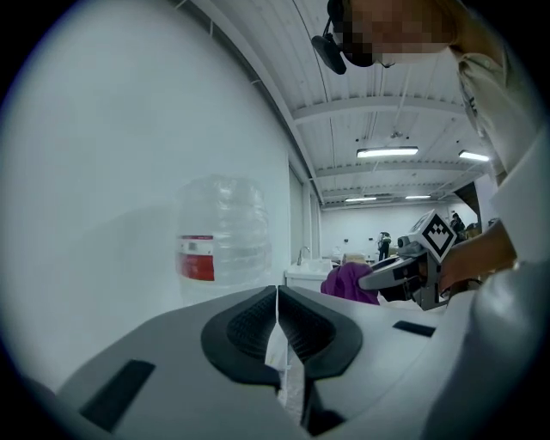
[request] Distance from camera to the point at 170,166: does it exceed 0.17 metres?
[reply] yes
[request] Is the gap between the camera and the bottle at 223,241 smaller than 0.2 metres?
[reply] no
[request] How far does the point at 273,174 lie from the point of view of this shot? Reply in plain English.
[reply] The camera sees the point at 273,174 at a depth of 1.319 metres.
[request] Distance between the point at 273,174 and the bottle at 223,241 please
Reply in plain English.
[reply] Going straight from the point at 273,174 to the bottle at 223,241 covers 1.170 metres.
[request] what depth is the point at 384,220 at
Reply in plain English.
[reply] Judging by eye, the point at 384,220 is 4.520 metres from the camera.
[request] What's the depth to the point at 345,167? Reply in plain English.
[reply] Measured from the camera, the point at 345,167 is 3.046 metres away.
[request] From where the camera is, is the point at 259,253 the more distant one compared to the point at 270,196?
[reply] no
